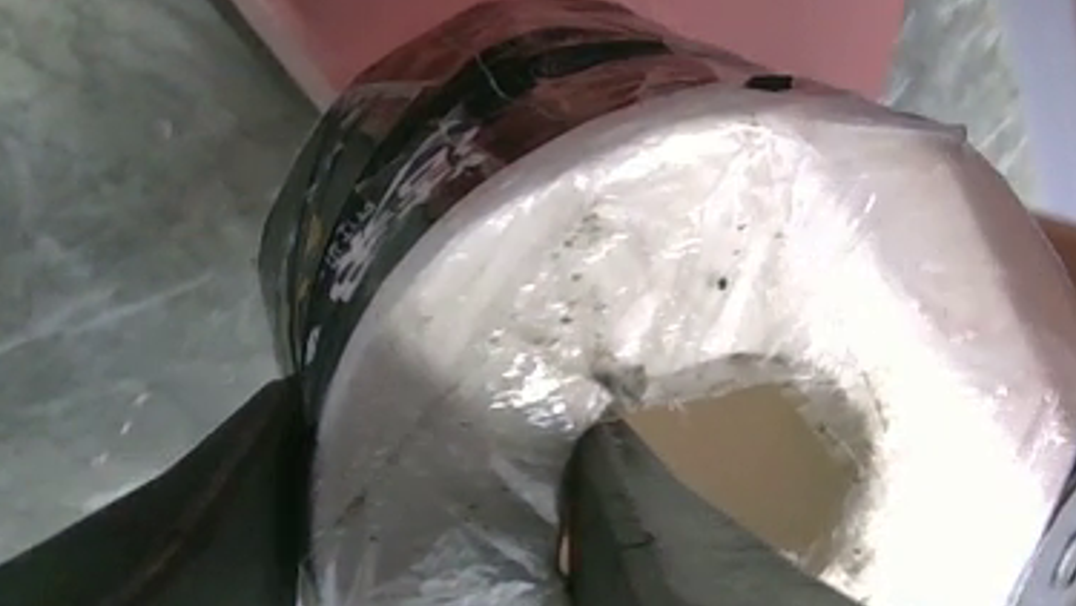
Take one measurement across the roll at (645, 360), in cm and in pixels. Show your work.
Physical span ≈ 9.3 cm
Edges: (313, 524), (1004, 185)
Span in the image = √((1004 − 313)² + (524 − 185)²) = 770 px
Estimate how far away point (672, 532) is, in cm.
9.5
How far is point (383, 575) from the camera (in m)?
0.131
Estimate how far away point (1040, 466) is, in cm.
15.3
